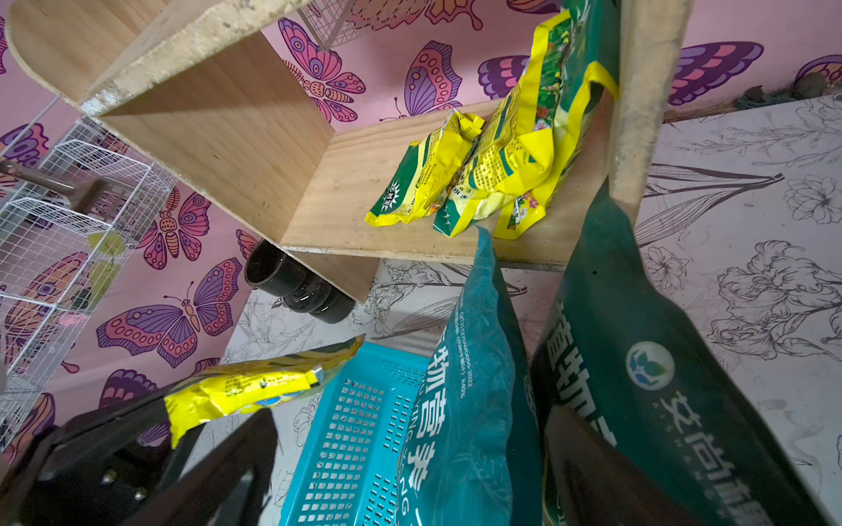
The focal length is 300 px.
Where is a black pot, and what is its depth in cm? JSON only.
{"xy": [276, 272], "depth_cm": 43.8}
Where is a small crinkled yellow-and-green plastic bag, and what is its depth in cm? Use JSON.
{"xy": [434, 158], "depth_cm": 23.5}
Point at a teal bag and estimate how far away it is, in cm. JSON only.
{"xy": [469, 464], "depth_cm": 14.3}
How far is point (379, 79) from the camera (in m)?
0.566
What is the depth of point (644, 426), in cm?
12.4
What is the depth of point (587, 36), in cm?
13.6
